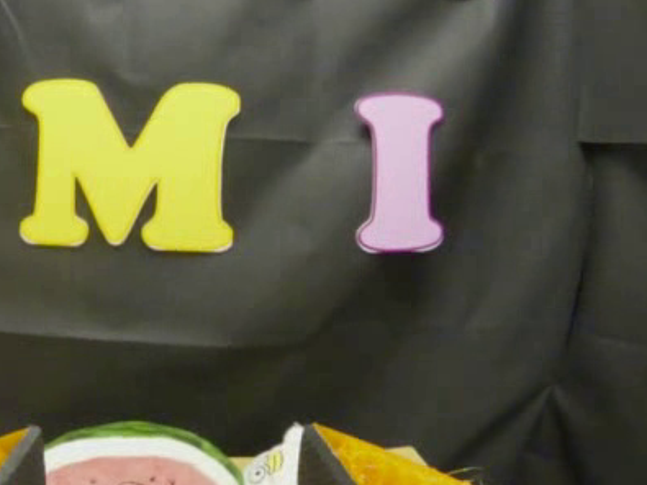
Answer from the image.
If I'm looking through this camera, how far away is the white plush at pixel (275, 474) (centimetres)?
63 cm
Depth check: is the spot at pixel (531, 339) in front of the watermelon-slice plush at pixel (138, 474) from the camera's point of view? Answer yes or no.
no
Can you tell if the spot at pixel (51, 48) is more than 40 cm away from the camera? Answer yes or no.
yes
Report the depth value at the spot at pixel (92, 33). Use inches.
30 in
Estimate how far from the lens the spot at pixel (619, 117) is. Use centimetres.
92 cm
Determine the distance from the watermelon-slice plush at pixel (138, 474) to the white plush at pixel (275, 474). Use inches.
7 in
